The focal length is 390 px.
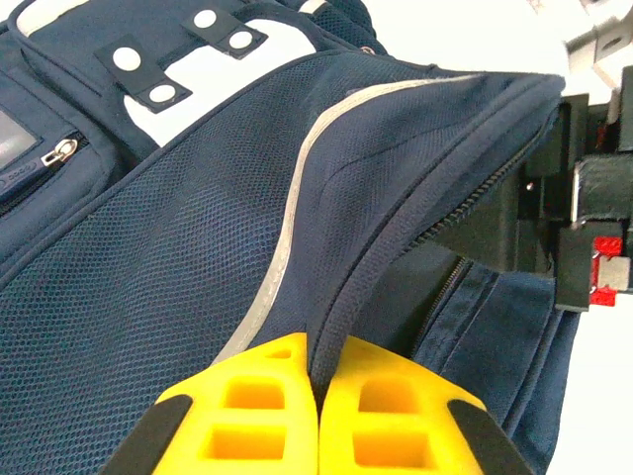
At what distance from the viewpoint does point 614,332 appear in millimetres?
327

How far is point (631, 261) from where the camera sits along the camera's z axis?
0.10 meters

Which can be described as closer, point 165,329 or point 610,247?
point 610,247

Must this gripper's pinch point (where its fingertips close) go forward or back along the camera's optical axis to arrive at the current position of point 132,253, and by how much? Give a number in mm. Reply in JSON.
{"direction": "forward", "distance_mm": 69}

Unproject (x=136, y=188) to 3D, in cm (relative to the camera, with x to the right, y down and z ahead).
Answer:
(-8.1, -2.1, 17.5)

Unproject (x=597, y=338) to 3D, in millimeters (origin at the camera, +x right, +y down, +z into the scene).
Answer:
(237, 87, 322)

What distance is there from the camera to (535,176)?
5.19 inches

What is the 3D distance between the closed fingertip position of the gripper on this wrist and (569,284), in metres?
0.08

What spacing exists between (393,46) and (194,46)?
24.7 cm

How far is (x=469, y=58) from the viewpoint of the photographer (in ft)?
1.39

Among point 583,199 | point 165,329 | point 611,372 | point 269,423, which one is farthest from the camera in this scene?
point 611,372

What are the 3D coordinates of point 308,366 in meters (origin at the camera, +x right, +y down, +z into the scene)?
(-0.001, 0.025, 0.073)

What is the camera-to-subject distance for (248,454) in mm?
61

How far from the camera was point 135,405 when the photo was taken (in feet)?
0.44

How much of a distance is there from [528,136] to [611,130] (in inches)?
1.69

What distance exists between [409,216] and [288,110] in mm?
136

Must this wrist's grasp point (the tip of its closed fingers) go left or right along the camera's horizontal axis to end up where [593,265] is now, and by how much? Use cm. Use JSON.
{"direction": "right", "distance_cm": 7.9}

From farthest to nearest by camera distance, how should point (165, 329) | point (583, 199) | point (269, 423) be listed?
point (165, 329)
point (583, 199)
point (269, 423)

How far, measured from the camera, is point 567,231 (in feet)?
0.36

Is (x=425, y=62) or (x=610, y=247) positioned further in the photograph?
(x=425, y=62)

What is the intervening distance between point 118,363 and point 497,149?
0.14 metres

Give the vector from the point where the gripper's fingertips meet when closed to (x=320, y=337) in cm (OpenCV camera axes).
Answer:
(0.0, -1.1, -2.5)

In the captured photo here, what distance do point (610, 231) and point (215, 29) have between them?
233 millimetres

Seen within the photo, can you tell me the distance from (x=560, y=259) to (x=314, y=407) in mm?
91

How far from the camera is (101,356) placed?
0.15 meters

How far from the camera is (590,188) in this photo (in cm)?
10.4

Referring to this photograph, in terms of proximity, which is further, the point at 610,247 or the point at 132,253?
the point at 132,253
